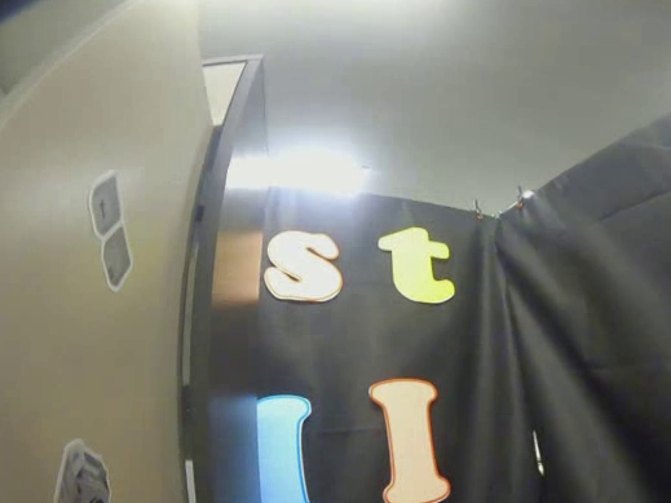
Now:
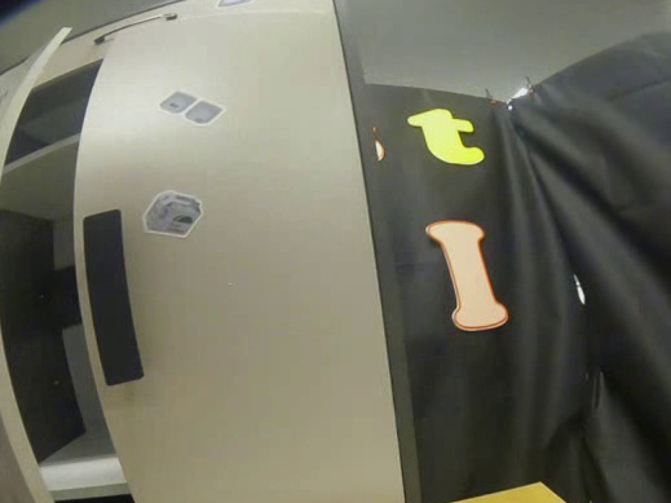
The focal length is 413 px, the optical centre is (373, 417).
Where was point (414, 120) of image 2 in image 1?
[385, 243]
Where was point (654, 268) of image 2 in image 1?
[622, 442]
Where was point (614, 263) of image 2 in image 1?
[579, 434]
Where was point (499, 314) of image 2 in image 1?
[440, 490]
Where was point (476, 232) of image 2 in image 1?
[428, 392]
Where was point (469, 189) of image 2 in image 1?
[430, 336]
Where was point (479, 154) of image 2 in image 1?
[449, 289]
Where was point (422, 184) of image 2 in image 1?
[377, 329]
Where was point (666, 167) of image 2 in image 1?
[654, 315]
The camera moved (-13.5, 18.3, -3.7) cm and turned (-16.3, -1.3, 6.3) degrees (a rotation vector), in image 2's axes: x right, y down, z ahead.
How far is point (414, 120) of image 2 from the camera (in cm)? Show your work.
Same point in image 1: (385, 243)
Lens distortion: too large to triangulate
Depth ≈ 89.8 cm
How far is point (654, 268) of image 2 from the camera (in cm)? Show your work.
Same point in image 1: (622, 442)
Lens distortion: too large to triangulate
Depth ≈ 70.6 cm
